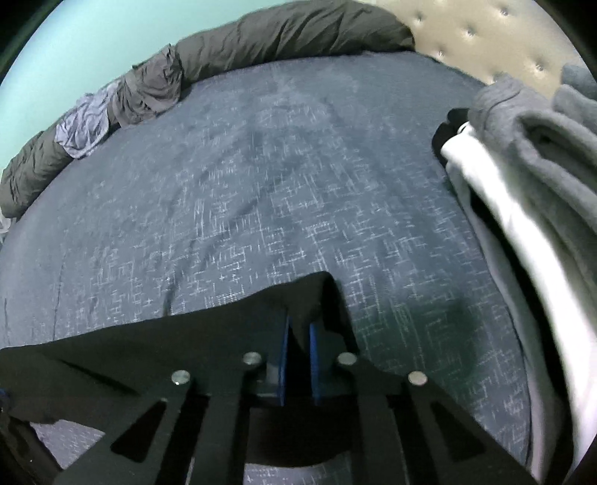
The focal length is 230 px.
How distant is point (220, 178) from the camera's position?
22.8 cm

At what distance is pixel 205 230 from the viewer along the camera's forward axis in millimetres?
192

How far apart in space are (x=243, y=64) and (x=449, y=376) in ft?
2.33

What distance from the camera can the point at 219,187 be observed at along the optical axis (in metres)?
0.22

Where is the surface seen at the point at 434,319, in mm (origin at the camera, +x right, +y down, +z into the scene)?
(89, 42, 125)

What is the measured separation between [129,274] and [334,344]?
202 mm

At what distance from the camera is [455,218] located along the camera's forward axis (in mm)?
164

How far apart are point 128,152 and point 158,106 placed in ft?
0.66

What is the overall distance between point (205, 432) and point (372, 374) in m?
0.06

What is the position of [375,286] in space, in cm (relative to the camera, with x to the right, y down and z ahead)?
(5.1, 2.1, 14.5)

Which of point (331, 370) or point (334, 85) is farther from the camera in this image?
point (334, 85)

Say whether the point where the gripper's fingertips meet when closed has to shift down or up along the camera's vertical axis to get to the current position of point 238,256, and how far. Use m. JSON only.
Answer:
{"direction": "up", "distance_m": 0.035}

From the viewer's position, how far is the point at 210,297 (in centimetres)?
15.8

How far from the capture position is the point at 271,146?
9.71 inches

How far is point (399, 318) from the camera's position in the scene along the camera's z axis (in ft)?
0.43

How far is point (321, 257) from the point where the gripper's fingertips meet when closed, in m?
0.05

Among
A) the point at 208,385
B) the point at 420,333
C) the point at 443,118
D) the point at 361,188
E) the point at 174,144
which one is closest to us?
the point at 208,385

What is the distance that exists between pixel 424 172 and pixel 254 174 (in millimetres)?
175

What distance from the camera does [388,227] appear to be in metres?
0.17

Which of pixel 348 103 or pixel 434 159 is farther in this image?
pixel 348 103

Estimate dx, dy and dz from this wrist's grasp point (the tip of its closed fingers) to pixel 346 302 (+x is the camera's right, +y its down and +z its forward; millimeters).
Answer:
(31, -6, 14)

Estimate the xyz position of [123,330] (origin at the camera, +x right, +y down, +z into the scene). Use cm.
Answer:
(-14.8, 6.4, 14.5)

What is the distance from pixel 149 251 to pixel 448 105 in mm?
465

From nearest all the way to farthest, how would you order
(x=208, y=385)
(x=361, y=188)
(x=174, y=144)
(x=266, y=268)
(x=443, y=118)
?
(x=208, y=385), (x=266, y=268), (x=361, y=188), (x=443, y=118), (x=174, y=144)

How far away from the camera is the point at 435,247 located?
0.499 feet

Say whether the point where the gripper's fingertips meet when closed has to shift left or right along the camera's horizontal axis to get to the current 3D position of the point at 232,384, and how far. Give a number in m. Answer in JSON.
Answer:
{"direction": "left", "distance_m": 0.022}

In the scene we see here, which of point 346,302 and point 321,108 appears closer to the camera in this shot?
point 346,302
